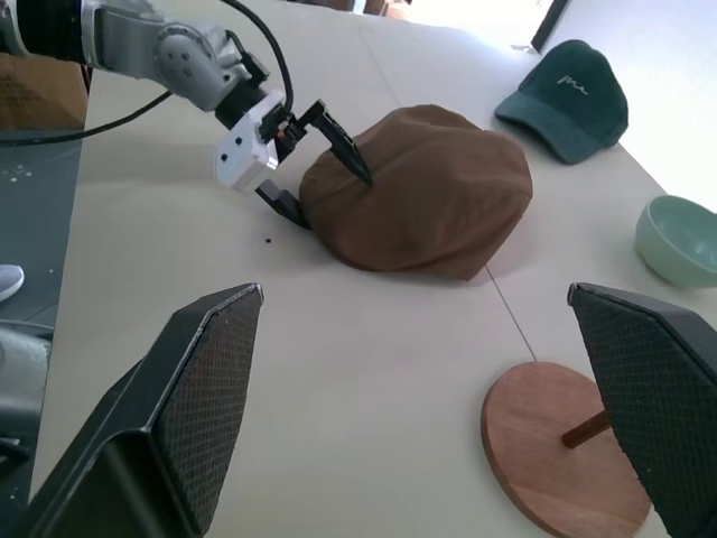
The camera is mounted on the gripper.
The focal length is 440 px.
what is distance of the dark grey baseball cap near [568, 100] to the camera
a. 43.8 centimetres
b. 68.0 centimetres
b.
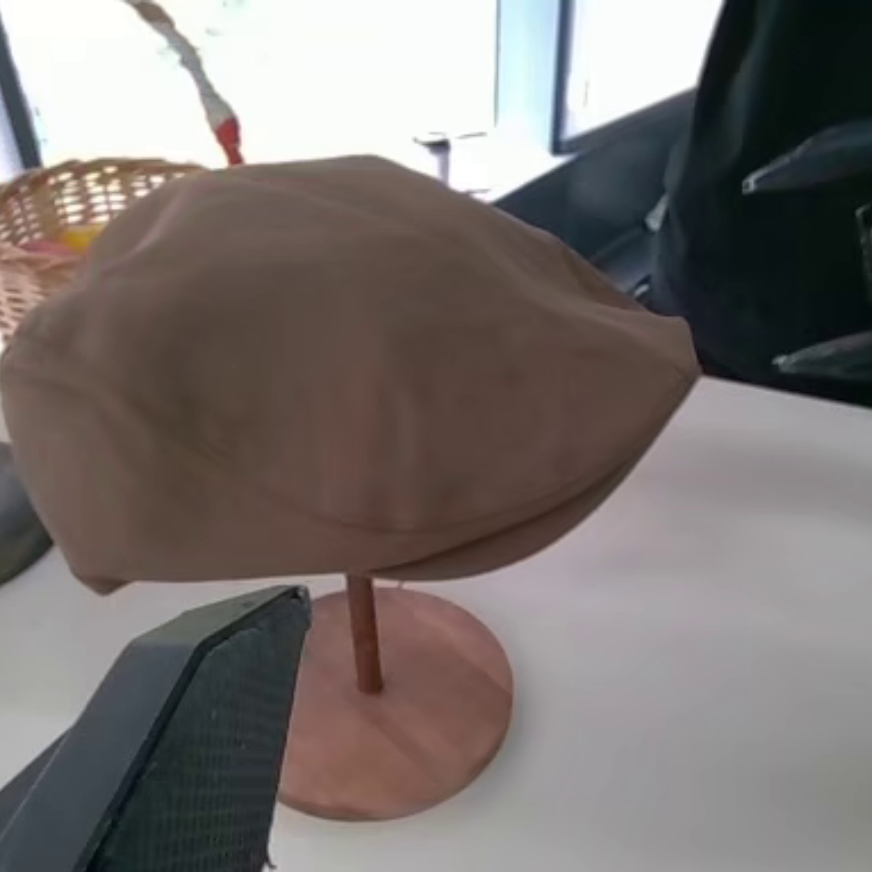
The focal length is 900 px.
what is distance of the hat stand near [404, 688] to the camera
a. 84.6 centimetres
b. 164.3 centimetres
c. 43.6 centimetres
c.
